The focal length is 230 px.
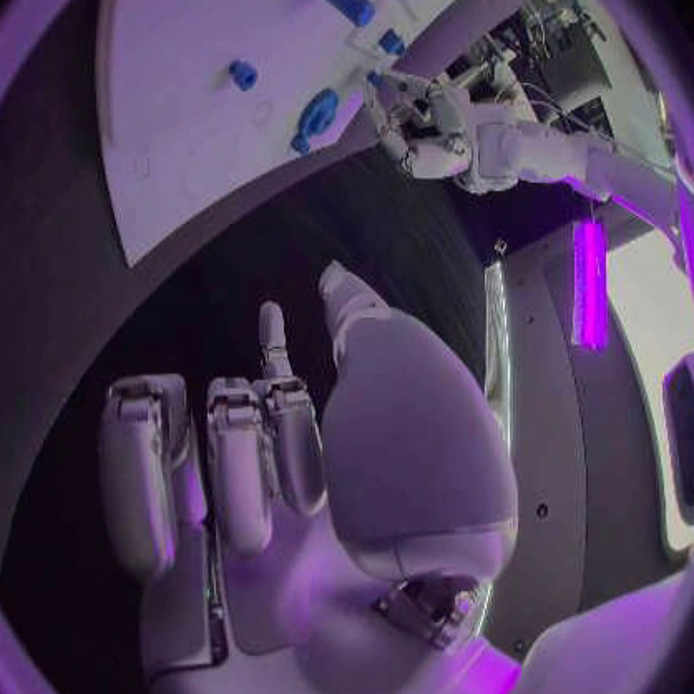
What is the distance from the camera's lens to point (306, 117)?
20.9 centimetres

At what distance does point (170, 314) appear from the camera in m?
0.232

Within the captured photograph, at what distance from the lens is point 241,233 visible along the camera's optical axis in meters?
0.318

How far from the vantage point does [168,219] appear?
0.494ft

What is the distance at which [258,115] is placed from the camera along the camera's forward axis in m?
0.153

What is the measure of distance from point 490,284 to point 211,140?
11.327ft

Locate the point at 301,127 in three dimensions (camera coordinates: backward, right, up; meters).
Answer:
(-0.221, -0.051, 0.216)

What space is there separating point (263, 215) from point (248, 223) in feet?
0.118

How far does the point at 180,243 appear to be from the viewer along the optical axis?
0.232 m

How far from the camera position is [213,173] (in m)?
0.164

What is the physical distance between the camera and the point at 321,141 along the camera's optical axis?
1.077ft

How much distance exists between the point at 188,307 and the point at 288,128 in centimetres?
22.4

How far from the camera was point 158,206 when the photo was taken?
5.00 inches

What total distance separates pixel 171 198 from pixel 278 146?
0.485 ft

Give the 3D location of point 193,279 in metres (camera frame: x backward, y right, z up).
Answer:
(-0.258, -0.210, 0.077)

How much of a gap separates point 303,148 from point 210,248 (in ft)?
0.567

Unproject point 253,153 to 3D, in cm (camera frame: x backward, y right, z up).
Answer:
(-19.6, -9.8, 17.1)
